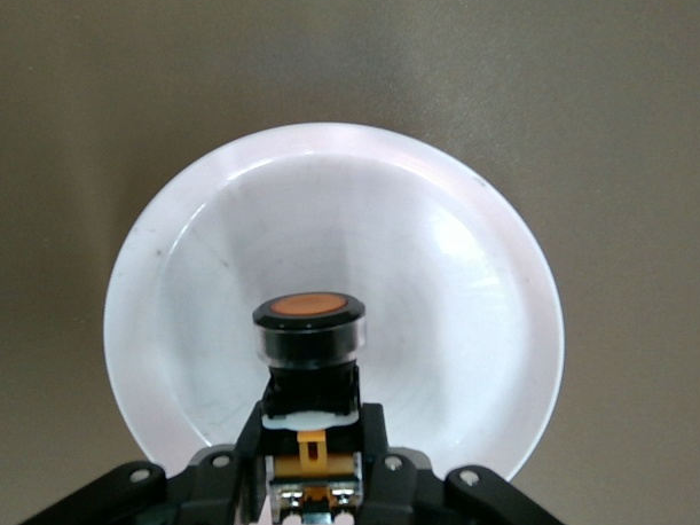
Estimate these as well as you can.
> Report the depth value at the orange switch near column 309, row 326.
approx. 0.129 metres
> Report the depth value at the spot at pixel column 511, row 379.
approx. 0.186 metres
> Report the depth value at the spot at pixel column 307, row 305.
approx. 0.146 metres
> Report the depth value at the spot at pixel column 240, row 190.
approx. 0.176 metres
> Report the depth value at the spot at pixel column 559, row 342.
approx. 0.171 metres
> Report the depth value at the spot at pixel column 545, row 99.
approx. 0.168 metres
